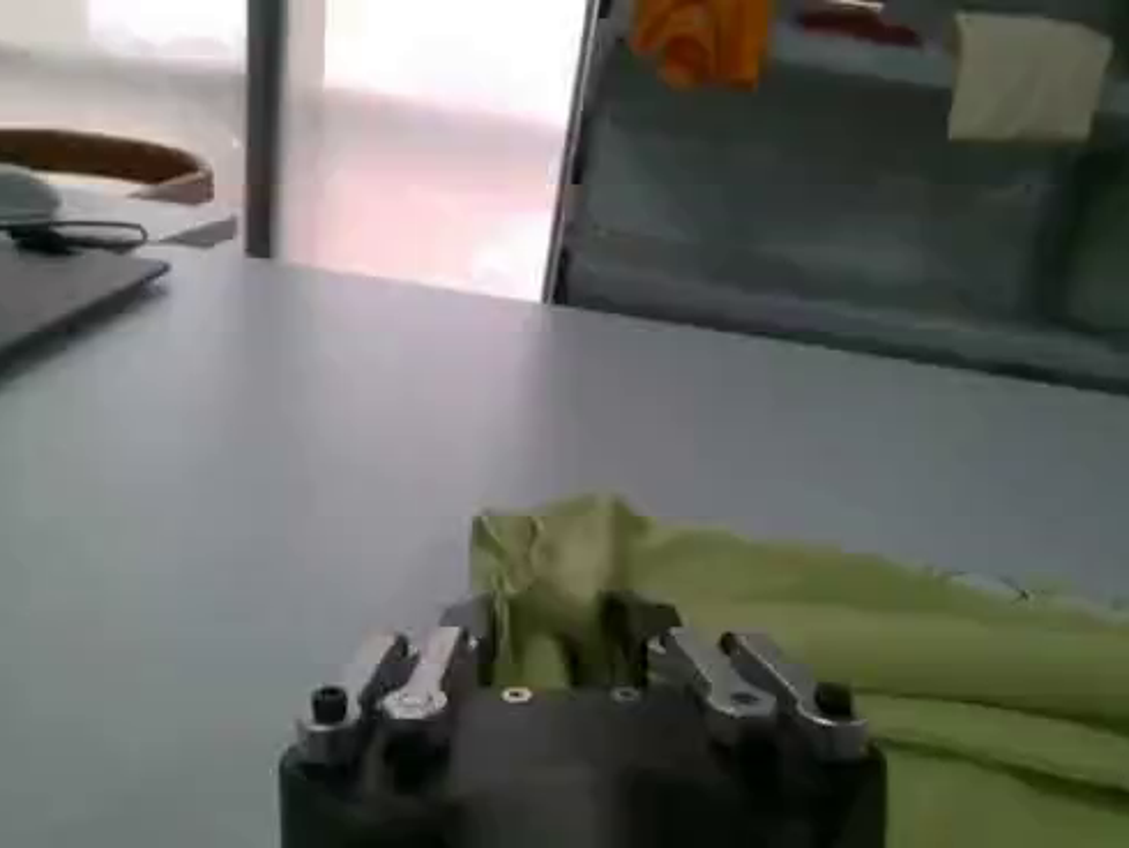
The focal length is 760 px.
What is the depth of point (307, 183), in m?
1.729
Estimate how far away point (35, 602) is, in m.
0.209
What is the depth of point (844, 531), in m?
0.321
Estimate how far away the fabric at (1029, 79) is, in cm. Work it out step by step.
Actual size ≈ 19.4 cm
Edges: (960, 75), (1102, 85)
Size in the image = √((1102 - 960)² + (85 - 75)²) = 142 px
Distance = focal length · actual size / size in the image = 760 · 19.4 / 142 = 103.8 cm
